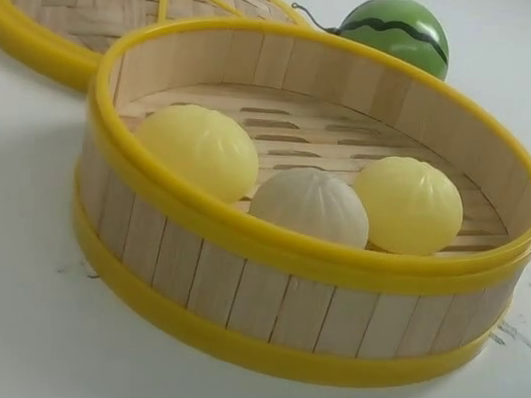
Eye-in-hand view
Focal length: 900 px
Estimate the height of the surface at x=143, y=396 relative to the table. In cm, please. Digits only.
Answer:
0.0
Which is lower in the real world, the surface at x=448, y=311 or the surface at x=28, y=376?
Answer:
surface at x=28, y=376
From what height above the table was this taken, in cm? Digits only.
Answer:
25.0
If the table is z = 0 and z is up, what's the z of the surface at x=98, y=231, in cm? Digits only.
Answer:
1.7
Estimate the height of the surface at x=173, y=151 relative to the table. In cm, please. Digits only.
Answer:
5.7
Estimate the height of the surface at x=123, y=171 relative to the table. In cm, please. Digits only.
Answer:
5.6
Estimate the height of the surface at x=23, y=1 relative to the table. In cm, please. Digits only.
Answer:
2.4
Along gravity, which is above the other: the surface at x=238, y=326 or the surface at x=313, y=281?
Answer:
surface at x=313, y=281
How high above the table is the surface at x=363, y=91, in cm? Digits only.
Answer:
4.3
